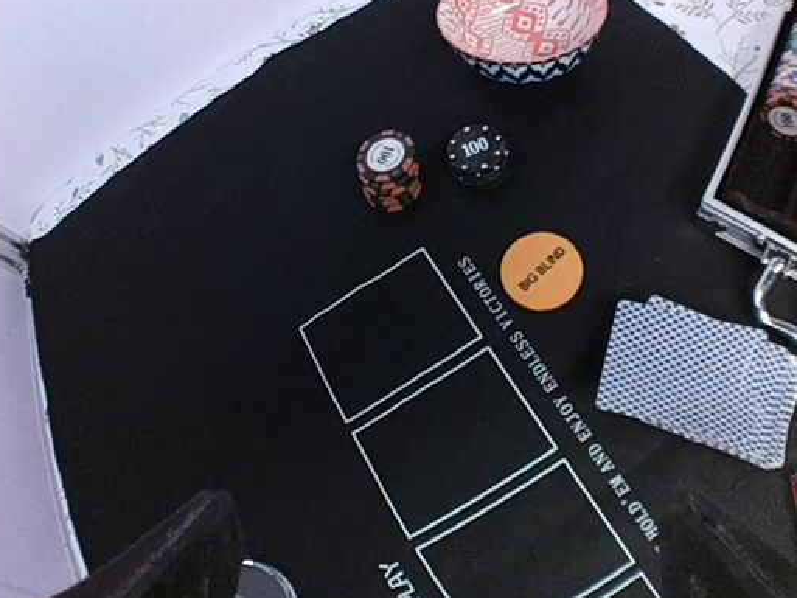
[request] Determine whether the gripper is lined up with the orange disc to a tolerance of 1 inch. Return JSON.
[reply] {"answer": false}
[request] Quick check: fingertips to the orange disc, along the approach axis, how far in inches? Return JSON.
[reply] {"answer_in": 8.5}
